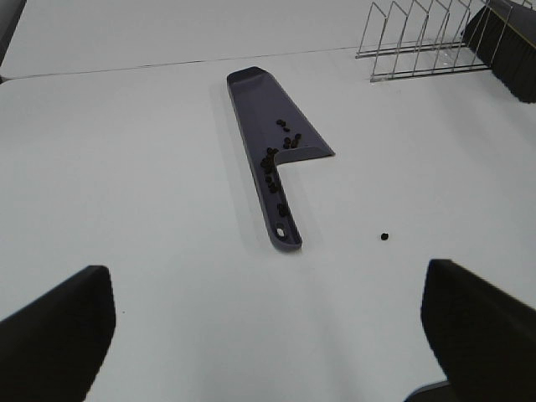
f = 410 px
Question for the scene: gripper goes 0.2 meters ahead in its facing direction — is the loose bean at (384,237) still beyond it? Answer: yes
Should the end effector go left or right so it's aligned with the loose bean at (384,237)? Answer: right
